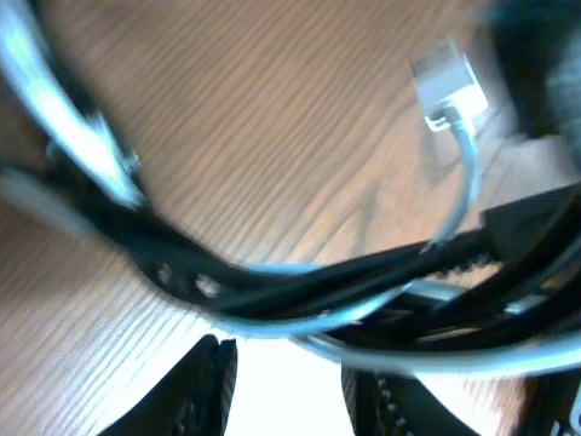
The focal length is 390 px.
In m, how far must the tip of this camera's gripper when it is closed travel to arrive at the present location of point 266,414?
0.12

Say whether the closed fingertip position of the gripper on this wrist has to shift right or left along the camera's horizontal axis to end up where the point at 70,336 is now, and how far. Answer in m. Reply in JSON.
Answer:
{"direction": "left", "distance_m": 0.090}

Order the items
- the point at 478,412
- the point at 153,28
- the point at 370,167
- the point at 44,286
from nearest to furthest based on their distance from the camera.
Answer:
1. the point at 44,286
2. the point at 153,28
3. the point at 370,167
4. the point at 478,412

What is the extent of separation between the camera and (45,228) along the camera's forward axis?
6.31 inches

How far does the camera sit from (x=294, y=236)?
212 millimetres

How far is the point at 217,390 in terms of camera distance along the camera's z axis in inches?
3.44

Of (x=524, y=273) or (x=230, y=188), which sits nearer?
(x=524, y=273)

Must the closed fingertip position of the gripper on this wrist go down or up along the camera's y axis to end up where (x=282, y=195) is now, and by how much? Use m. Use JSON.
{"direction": "up", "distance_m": 0.046}

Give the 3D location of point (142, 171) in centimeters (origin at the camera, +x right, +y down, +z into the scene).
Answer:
(-6.8, -2.1, 17.9)

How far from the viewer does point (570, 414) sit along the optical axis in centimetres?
27.0

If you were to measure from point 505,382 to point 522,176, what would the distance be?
0.15 meters

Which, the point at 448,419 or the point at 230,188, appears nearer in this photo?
the point at 448,419

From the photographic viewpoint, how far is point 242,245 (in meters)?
0.20

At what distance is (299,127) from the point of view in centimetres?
21.8

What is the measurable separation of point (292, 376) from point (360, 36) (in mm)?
202

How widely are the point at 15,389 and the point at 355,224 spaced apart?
17.7 cm

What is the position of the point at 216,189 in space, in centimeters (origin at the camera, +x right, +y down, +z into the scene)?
(-3.7, -1.4, 19.4)

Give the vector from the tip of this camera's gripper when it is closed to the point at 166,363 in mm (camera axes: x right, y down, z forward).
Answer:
(-55, 32, 83)

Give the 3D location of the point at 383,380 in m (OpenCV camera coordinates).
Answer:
(0.018, 0.031, 0.074)

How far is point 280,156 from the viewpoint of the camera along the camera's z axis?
0.21 m

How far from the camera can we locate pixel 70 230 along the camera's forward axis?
165 mm

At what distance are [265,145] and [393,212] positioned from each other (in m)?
0.09

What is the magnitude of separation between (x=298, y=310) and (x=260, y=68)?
0.16 m

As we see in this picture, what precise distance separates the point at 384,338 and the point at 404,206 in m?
0.18

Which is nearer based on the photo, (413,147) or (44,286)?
(44,286)

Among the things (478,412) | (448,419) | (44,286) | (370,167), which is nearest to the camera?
(448,419)

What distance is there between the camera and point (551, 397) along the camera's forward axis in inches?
11.15
